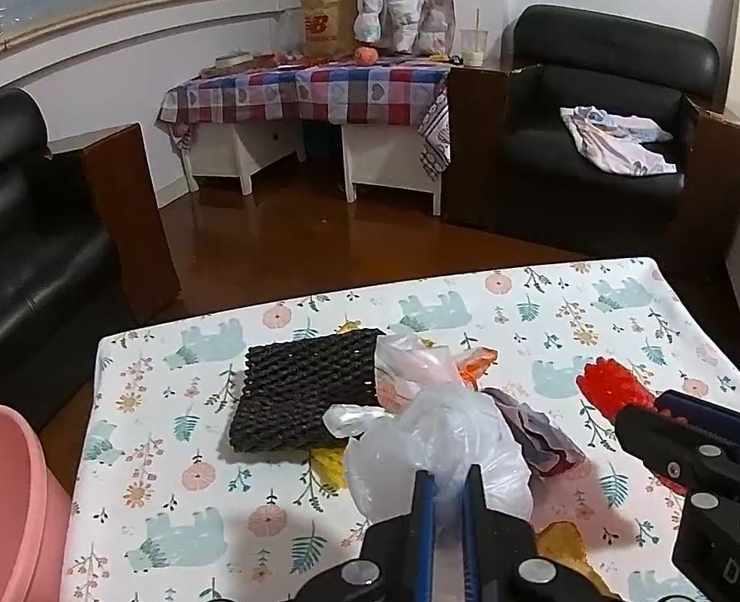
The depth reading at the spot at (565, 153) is 1.21 m.
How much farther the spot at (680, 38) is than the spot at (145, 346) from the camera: 0.90 m.
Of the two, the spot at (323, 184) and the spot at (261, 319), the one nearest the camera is the spot at (261, 319).
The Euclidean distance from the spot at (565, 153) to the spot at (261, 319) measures 1.14 m.
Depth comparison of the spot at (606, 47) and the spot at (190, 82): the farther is the spot at (190, 82).
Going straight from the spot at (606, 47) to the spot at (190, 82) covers 1.73 m.
